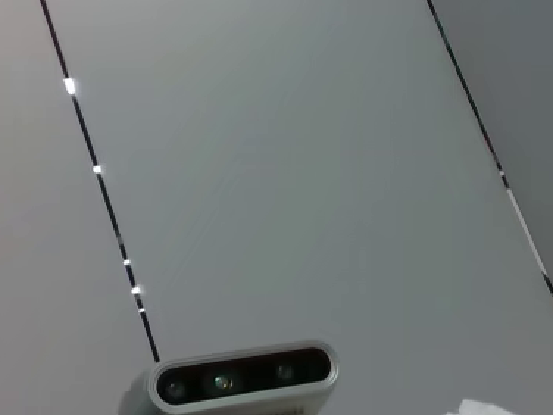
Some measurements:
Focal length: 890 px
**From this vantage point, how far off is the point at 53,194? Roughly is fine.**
about 90 cm

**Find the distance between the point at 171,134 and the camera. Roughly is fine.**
about 93 cm

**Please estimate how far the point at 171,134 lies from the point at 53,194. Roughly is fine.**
about 13 cm

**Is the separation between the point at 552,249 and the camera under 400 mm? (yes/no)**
no

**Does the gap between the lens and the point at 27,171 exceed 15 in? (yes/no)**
yes

